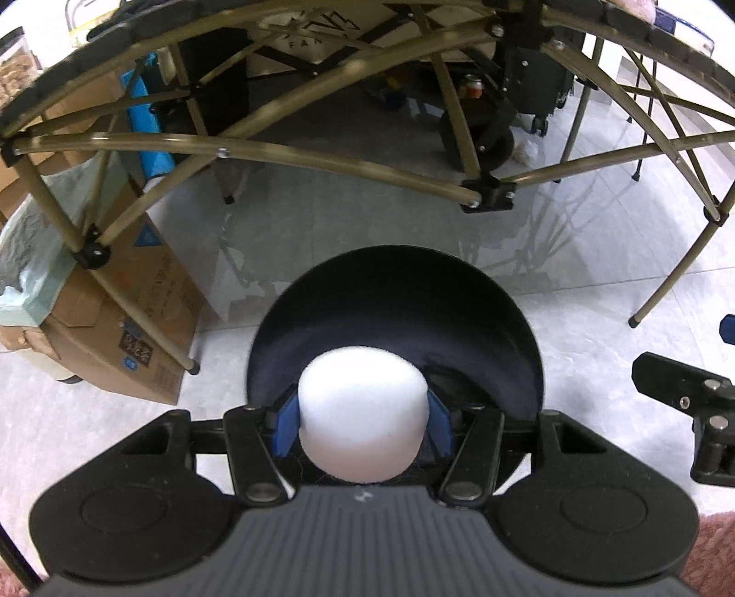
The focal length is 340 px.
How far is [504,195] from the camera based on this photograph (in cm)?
26.7

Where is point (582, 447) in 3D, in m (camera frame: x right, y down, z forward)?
(0.059, 0.038, 0.074)

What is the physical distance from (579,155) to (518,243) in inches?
20.22

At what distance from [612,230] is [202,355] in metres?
0.933

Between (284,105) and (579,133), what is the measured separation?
115.5cm

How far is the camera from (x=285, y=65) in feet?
1.900

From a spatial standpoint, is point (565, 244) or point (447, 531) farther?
point (565, 244)

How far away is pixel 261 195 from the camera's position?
75.3 centimetres

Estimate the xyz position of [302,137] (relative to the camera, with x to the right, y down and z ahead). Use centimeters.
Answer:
(-17.7, -48.0, 87.4)

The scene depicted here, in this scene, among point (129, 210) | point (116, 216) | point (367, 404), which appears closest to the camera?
point (367, 404)

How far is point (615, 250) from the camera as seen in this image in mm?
630

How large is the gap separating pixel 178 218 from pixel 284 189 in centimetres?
27.8

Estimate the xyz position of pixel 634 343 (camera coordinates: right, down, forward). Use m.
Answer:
(0.520, 0.069, 0.511)

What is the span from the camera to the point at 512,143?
67.7 cm

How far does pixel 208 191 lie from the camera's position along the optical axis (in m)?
0.784

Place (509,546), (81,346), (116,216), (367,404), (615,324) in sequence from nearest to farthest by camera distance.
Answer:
(509,546), (367,404), (81,346), (116,216), (615,324)

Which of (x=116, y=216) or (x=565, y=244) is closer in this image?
(x=116, y=216)

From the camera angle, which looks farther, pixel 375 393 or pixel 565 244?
pixel 565 244

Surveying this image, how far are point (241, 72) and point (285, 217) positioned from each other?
0.334 metres

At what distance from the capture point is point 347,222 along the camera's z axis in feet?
2.259

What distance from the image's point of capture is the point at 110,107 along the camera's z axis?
27.1 centimetres

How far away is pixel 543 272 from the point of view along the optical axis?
606 mm

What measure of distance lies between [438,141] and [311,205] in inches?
15.96
